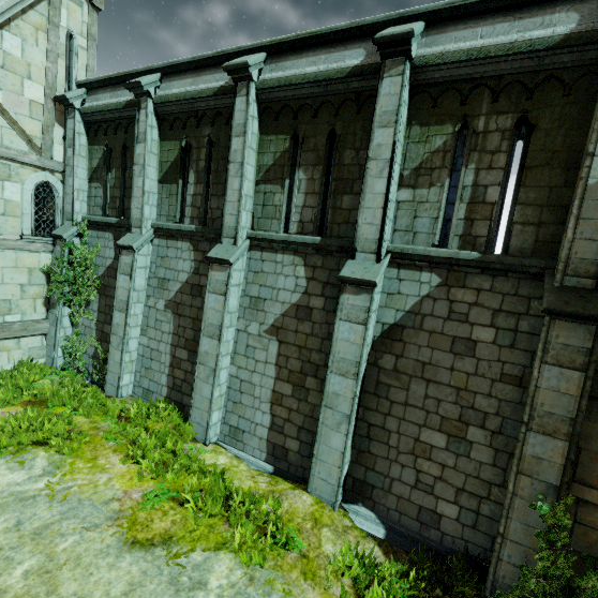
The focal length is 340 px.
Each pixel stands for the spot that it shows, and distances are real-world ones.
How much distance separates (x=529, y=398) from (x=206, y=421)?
723 cm

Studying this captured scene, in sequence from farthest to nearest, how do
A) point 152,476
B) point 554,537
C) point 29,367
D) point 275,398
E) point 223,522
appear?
point 29,367 > point 275,398 > point 152,476 > point 223,522 > point 554,537

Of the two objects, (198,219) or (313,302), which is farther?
(198,219)

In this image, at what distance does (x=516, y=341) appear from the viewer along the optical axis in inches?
241

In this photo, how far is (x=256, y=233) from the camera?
28.8ft

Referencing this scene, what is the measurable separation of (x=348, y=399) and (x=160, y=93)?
32.9 feet

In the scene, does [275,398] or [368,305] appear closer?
[368,305]

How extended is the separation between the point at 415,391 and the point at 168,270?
7751mm

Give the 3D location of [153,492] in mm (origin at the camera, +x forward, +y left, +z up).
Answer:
(6658, 2830, -3785)

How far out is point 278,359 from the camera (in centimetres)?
850

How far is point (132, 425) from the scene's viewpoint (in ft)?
29.1

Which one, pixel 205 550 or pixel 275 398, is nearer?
pixel 205 550

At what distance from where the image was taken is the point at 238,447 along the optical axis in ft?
29.4

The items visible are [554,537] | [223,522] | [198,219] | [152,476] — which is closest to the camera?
[554,537]

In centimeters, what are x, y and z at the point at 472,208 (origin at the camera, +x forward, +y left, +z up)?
(655, -332, 173)

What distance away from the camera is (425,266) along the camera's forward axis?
6.93 metres

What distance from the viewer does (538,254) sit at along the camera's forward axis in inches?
238

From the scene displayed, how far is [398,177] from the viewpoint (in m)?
7.16

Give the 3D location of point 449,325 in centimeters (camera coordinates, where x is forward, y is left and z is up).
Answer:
(666, -296, -52)

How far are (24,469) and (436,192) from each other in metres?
10.1

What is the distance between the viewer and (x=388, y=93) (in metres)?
6.79

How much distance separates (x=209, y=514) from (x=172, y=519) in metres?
0.66

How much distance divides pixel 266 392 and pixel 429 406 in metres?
3.91
